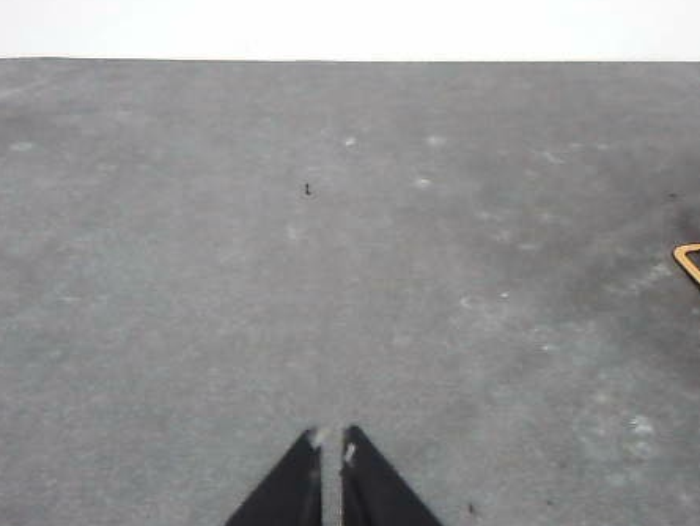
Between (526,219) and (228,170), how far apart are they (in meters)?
0.202

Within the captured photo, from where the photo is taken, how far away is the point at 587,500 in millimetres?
260

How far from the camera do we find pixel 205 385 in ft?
1.008

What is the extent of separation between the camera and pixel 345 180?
1.581ft

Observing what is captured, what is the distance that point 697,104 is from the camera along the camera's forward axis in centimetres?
61.1

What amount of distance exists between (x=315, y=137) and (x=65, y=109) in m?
0.215

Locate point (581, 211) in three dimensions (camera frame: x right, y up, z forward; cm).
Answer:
(14.3, 3.2, 44.7)

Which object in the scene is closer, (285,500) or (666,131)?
(285,500)

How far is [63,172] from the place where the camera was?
1.596 ft

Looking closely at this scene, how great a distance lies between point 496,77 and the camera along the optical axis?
0.666 meters

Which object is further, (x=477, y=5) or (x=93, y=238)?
(x=477, y=5)

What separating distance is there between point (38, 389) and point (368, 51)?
49.8 centimetres

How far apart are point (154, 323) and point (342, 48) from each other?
0.435 meters

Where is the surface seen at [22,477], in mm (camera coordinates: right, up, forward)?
(-122, -80, 263)

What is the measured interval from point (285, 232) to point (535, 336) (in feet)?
0.520

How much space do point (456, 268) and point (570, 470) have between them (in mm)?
142

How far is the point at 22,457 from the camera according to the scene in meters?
0.271

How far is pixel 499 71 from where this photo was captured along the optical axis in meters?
0.684

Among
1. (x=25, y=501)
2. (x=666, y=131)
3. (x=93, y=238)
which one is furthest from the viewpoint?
(x=666, y=131)

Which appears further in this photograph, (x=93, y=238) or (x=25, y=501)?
(x=93, y=238)

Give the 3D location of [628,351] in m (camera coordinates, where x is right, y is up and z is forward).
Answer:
(0.128, -0.041, 0.332)

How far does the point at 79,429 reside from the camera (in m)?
0.284

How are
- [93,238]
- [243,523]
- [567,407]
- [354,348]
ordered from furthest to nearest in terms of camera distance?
[93,238] → [354,348] → [567,407] → [243,523]
